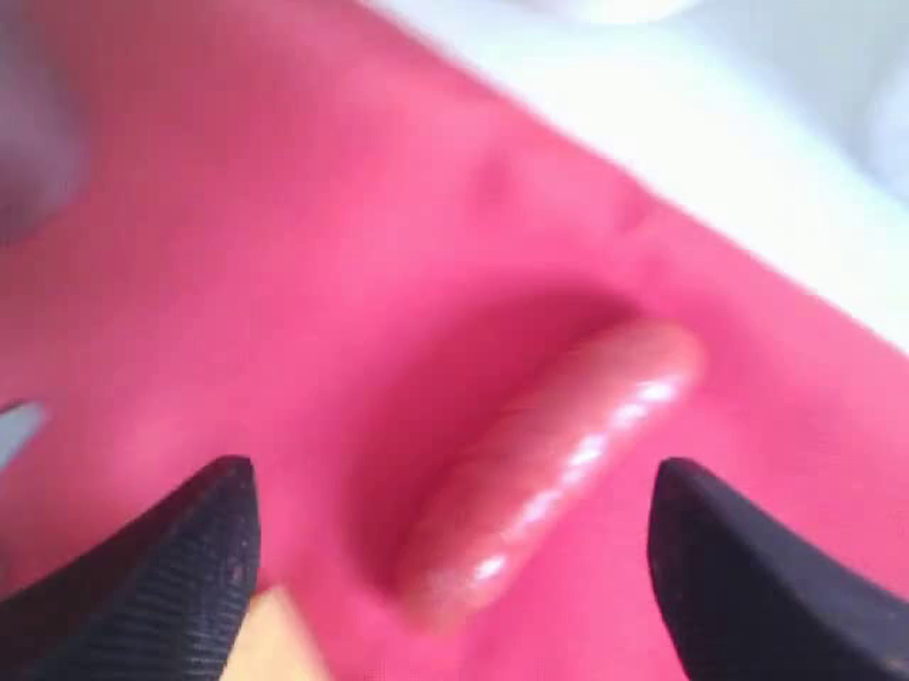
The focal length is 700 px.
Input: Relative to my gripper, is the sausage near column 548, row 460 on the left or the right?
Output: Right.
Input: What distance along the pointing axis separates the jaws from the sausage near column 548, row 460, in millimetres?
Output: 40 millimetres.
